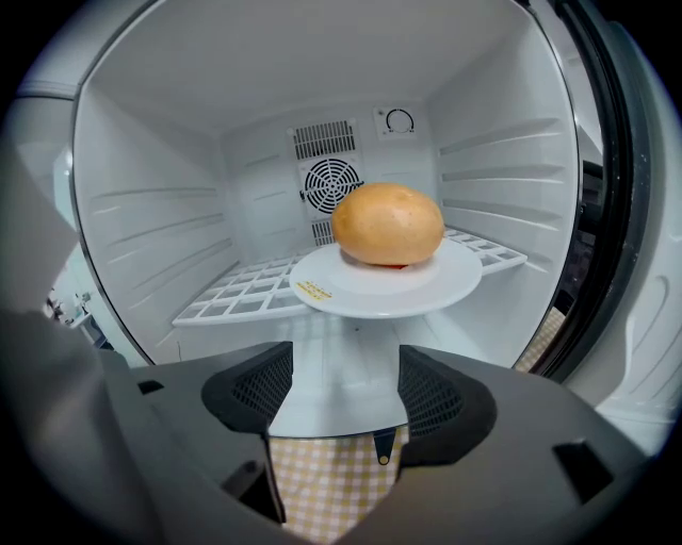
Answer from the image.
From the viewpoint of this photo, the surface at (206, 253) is 0.173 m away.
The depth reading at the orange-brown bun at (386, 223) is 0.102 m.
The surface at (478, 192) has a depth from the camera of 0.154 m.
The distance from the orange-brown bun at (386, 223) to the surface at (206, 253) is 0.218 m.
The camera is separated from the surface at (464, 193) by 0.180 m.
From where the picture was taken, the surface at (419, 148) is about 0.209 m away.
